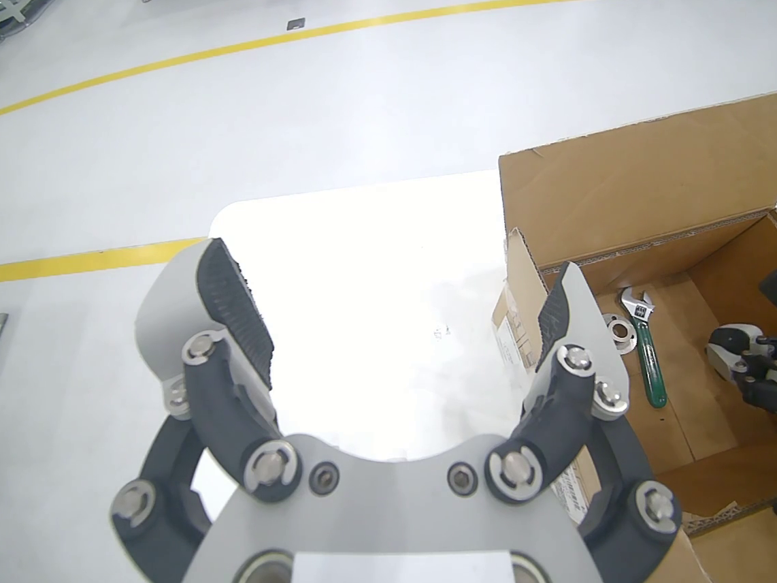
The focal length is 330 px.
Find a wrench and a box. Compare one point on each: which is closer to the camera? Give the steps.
Wrench: pixel (640, 310), depth ≈ 43.4 cm
Box: pixel (667, 208), depth ≈ 31.0 cm
Compare the depths: 31.0 < 43.4
Closer: box
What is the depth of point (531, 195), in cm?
29.4
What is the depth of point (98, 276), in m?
1.311
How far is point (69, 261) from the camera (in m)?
1.362
